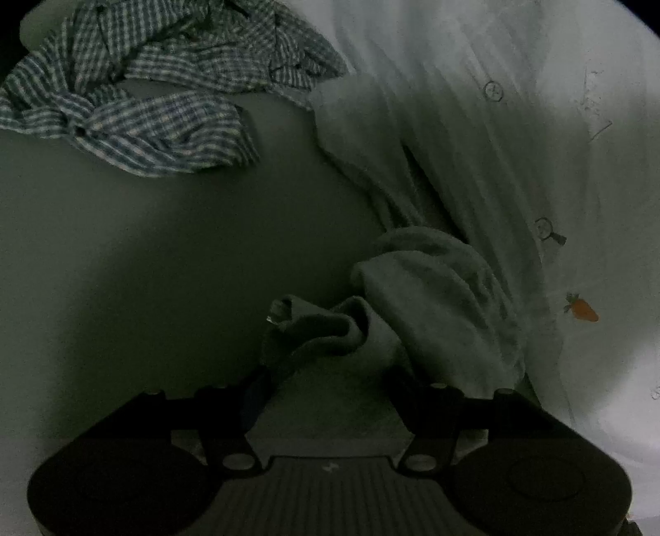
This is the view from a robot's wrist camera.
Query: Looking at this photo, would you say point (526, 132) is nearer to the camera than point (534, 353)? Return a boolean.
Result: True
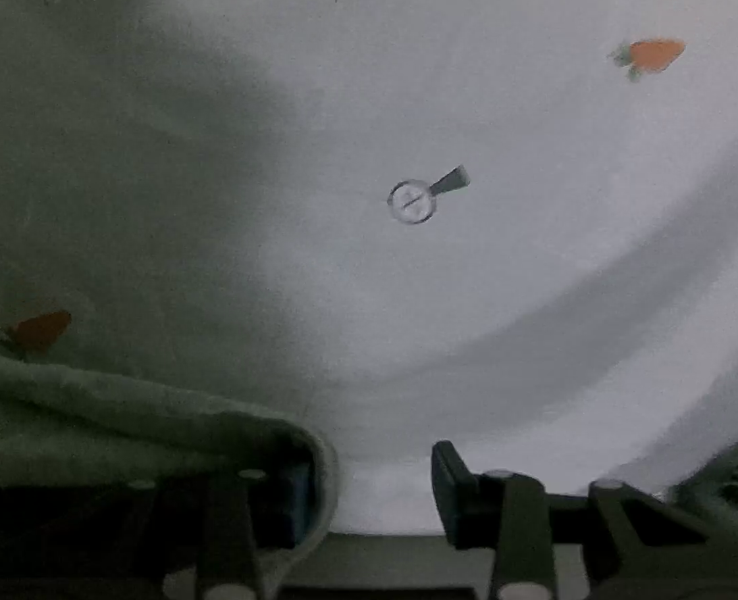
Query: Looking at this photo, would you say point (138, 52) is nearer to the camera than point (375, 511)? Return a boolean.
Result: True
